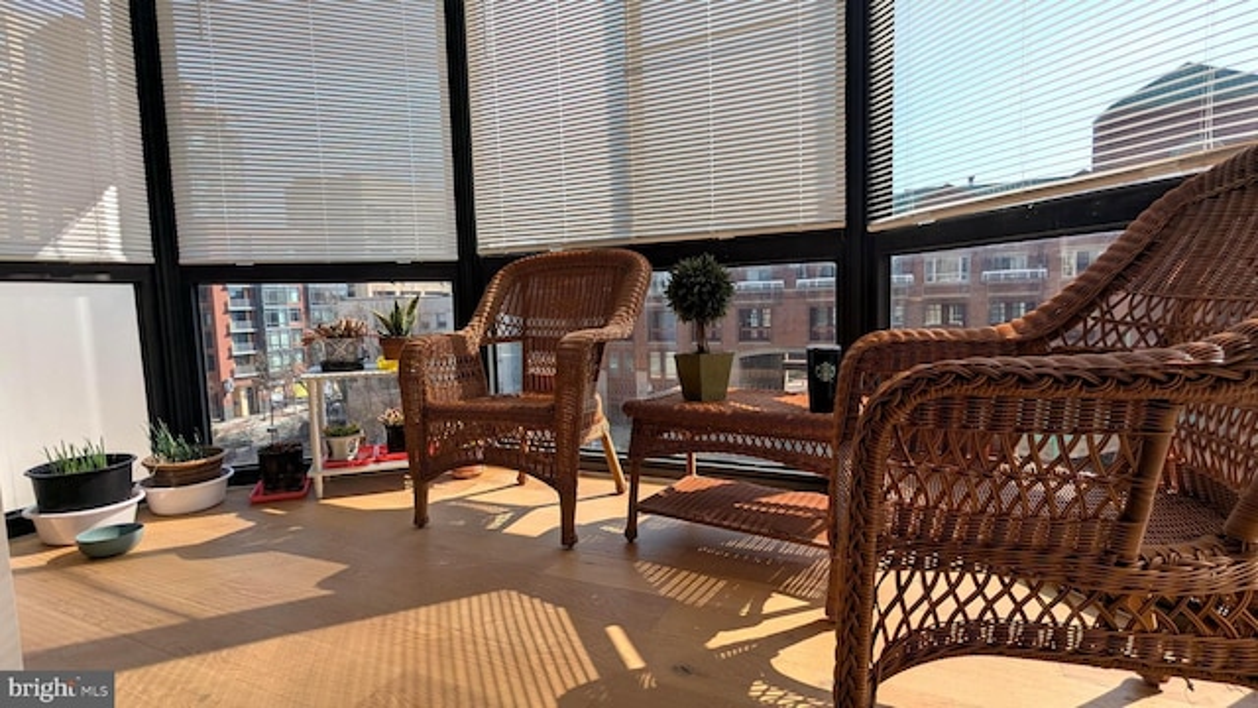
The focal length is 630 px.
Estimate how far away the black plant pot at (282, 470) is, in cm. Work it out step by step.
Opposite edges: (282, 442), (282, 492)
Real span ≈ 20.6 cm
Apparent span = 492 − 442 = 50 px
Distance = focal length × real span / apparent span = 630 × 20.6 / 50 = 259.6 cm
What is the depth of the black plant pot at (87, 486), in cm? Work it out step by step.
Opposite edges: (25, 474), (136, 458)
Real span ≈ 38.2 cm
Apparent span = √((136 − 25)² + (474 − 458)²) = 112 px
Distance = focal length × real span / apparent span = 630 × 38.2 / 112 = 214.9 cm
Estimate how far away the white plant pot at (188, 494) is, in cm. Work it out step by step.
Opposite edges: (143, 491), (233, 472)
Real span ≈ 35.5 cm
Apparent span = √((233 − 143)² + (491 − 472)²) = 92 px
Distance = focal length × real span / apparent span = 630 × 35.5 / 92 = 243.1 cm
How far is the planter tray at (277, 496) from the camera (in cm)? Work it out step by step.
Opposite edges: (250, 494), (311, 488)
Real span ≈ 25.0 cm
Apparent span = √((311 − 250)² + (494 − 488)²) = 61 px
Distance = focal length × real span / apparent span = 630 × 25.0 / 61 = 258.2 cm
